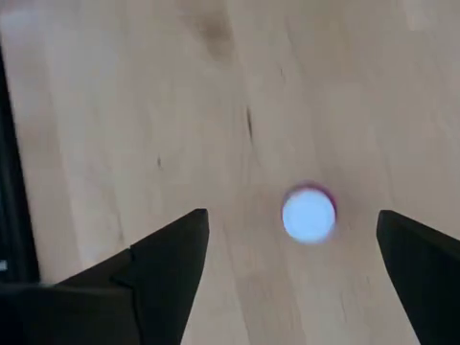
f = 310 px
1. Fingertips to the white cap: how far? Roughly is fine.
It's 5 cm.
